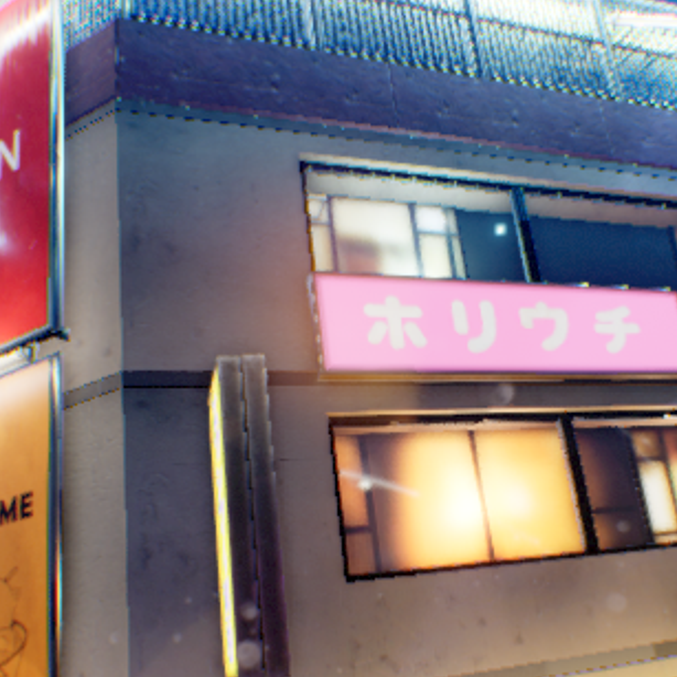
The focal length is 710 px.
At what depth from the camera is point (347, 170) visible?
27.4ft

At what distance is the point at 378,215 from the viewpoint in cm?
883

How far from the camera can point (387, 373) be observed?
701 centimetres

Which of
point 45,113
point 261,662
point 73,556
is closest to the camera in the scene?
point 261,662

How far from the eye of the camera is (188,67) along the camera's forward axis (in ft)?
27.0

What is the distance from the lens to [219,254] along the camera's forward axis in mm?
7342

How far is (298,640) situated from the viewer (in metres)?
5.83

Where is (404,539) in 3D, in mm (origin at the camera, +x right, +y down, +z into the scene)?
(700, 2102, 7075)

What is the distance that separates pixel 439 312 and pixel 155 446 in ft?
10.4

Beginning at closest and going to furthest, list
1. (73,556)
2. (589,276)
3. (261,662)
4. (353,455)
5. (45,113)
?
(261,662) → (73,556) → (353,455) → (45,113) → (589,276)

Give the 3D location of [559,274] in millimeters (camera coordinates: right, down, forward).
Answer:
(2921, -799, 9186)

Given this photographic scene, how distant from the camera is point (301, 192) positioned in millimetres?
7916

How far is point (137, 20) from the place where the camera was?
8.51 metres

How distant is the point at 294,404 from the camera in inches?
268

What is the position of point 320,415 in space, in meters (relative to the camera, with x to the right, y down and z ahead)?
(-0.14, 0.78, 6.81)

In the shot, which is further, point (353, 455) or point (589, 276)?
point (589, 276)

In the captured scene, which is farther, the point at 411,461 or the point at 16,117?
the point at 16,117

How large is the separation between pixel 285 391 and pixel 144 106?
3.36 m

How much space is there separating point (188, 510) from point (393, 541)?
2.15m

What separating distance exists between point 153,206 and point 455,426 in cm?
382

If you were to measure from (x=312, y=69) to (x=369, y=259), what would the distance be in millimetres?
2222

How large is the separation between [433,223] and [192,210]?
3.02m

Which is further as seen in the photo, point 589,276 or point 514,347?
point 589,276
